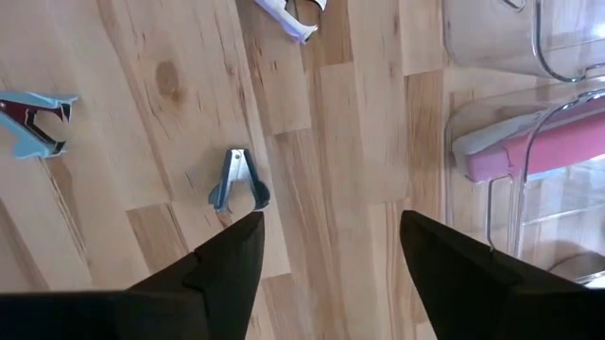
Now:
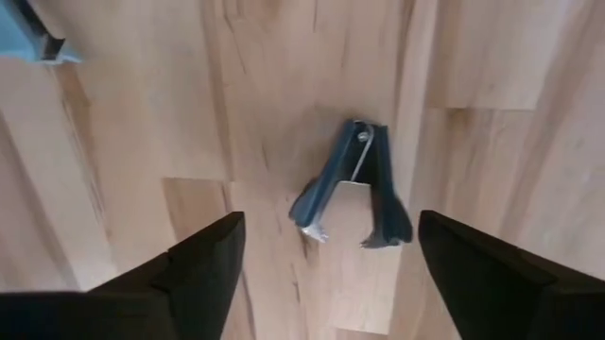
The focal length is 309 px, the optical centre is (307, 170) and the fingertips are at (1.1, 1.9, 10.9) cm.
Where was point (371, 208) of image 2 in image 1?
[251, 191]
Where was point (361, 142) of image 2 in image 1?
[237, 158]
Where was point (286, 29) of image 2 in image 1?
[187, 113]
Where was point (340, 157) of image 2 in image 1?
[229, 168]
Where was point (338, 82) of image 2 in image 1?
[219, 133]
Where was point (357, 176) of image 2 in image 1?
[240, 176]
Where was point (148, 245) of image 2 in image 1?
[121, 262]
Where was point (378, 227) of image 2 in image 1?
[257, 199]
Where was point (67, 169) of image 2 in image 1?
[54, 224]
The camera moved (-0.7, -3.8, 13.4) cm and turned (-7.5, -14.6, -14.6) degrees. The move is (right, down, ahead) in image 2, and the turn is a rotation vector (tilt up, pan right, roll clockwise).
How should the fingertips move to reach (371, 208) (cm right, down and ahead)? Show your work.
In image 1: (251, 191)
Lens distortion: small
Corrected for the turn = (251, 191) rotated by (7.5, 14.6, 14.6) degrees = (331, 146)
Shift in y = 146 - 208 = -62 px
Pixels from centre = 146 - 170 = -24 px
Depth = (focal length * move down - pixels from centre * move ahead) / shift = (309 * (-3.8) - (-24) * 13.4) / (-62) = (-1174.2 - (-321.6)) / (-62) = -852.6 / (-62) = 13.8 cm
Right of the camera = (x - centre x) * depth / focal length = (371 - 307) * 13.8 / 309 = 2.9 cm
Down from the camera = (y - centre y) * depth / focal length = (208 - 170) * 13.8 / 309 = 1.7 cm
From the fingertips = (right, down, depth) - fingertips = (2.9, 1.7, 13.8) - (1.1, 1.9, 10.9) = (1.8, -0.2, 2.9) cm
If I closed now, would that point be between the fingertips? no
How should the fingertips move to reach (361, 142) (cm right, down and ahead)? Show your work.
In image 1: (237, 158)
Lens distortion: small
Corrected for the turn = (237, 158) rotated by (7.5, 14.6, 14.6) degrees = (326, 111)
Shift in x = 326 - 361 = -35 px
Pixels from centre = 326 - 307 = 19 px
Depth = (focal length * move right - pixels from centre * move ahead) / shift = (309 * (-0.7) - 19 * 13.4) / (-35) = (-216.3 - 254.6) / (-35) = -470.9 / (-35) = 13.5 cm
Right of the camera = (x - centre x) * depth / focal length = (361 - 307) * 13.5 / 309 = 2.4 cm
Down from the camera = (y - centre y) * depth / focal length = (142 - 170) * 13.5 / 309 = -1.2 cm
From the fingertips = (right, down, depth) - fingertips = (2.4, -1.2, 13.5) - (1.1, 1.9, 10.9) = (1.3, -3.1, 2.6) cm
If I closed now, would that point be between the fingertips? no
